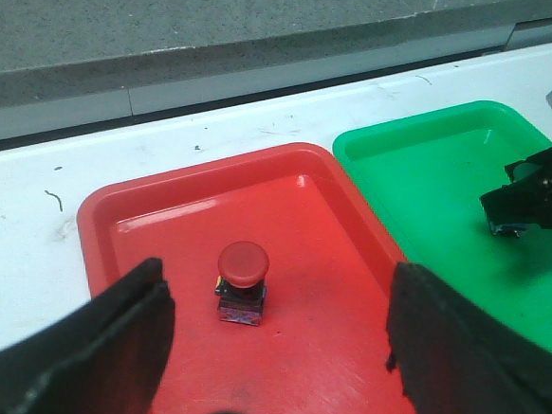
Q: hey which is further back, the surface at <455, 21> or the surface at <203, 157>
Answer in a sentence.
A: Depth comparison of the surface at <455, 21> and the surface at <203, 157>: the farther is the surface at <455, 21>.
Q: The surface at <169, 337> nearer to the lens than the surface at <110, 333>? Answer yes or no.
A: No.
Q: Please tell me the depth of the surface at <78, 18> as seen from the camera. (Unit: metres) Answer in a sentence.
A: From the viewpoint of this photo, the surface at <78, 18> is 0.520 meters away.
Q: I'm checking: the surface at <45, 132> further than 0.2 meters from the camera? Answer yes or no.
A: Yes.
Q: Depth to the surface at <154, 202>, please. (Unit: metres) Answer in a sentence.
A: The z-distance from the camera to the surface at <154, 202> is 0.465 meters.
